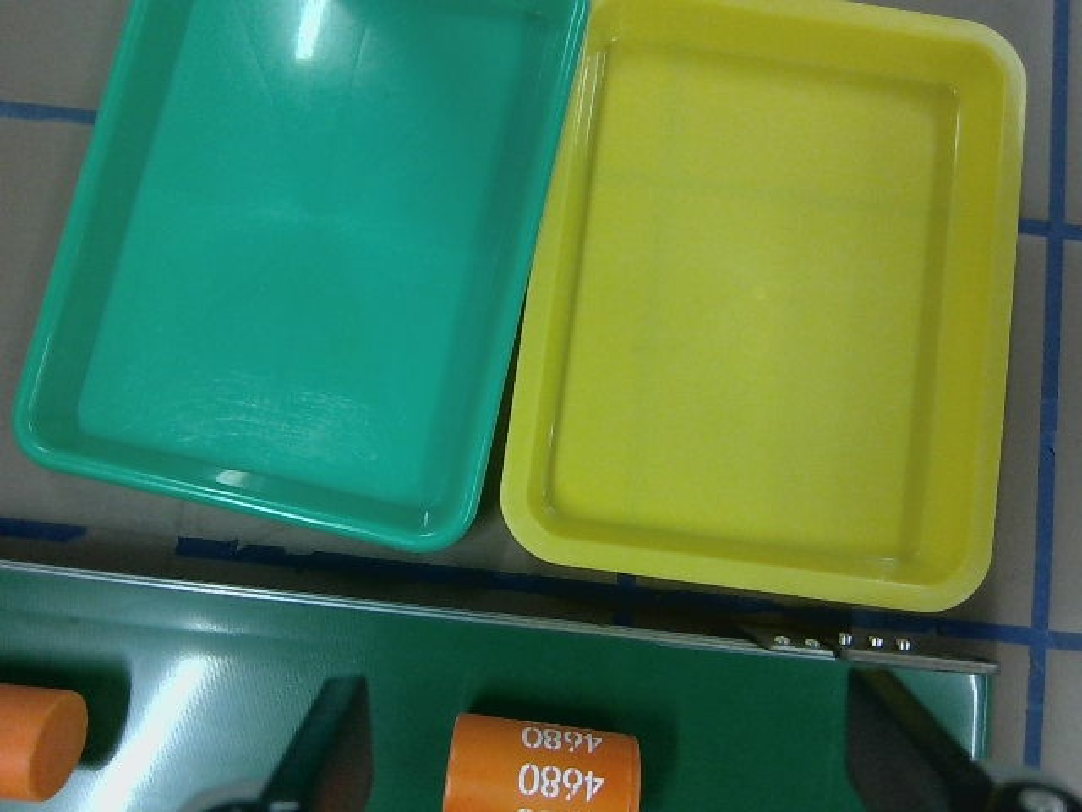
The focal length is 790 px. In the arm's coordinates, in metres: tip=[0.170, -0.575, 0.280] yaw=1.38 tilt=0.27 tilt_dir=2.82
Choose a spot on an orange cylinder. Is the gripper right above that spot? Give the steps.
Orange cylinder: at (509, 765)
Where the gripper would land: (552, 590)
Offset right in the picture: about -0.023 m
Offset up in the picture: about -0.066 m
Picture right, in the arm's axes = (cos(yaw), sin(yaw)) = (cos(1.38), sin(1.38)) = (0.190, 0.982)
Picture up, in the arm's axes = (-sin(yaw), cos(yaw)) = (-0.982, 0.190)
Move = offset right * picture right + offset up * picture up = -0.023 * (0.190, 0.982) + (-0.066) * (-0.982, 0.190) = (0.060, -0.035) m
Target = tip + move = (0.170, -0.575) + (0.060, -0.035) = (0.230, -0.610) m
Length of the move = sqrt(0.060^2 + (-0.035)^2) = 0.069 m
Lined up (within 0.02 m)? 0.069 >= 0.02, so no
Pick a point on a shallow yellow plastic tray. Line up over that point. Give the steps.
Shallow yellow plastic tray: at (761, 384)
Where the gripper would land: (552, 590)
Offset right in the picture: about 0.121 m
Offset up in the picture: about 0.112 m
Picture right, in the arm's axes = (cos(yaw), sin(yaw)) = (cos(1.38), sin(1.38)) = (0.190, 0.982)
Picture up, in the arm's axes = (-sin(yaw), cos(yaw)) = (-0.982, 0.190)
Move = offset right * picture right + offset up * picture up = 0.121 * (0.190, 0.982) + 0.112 * (-0.982, 0.190) = (-0.087, 0.140) m
Target = tip + move = (0.170, -0.575) + (-0.087, 0.140) = (0.083, -0.435) m
Length of the move = sqrt((-0.087)^2 + 0.140^2) = 0.165 m
Lined up already (within 0.02 m)? 0.165 >= 0.02, so no
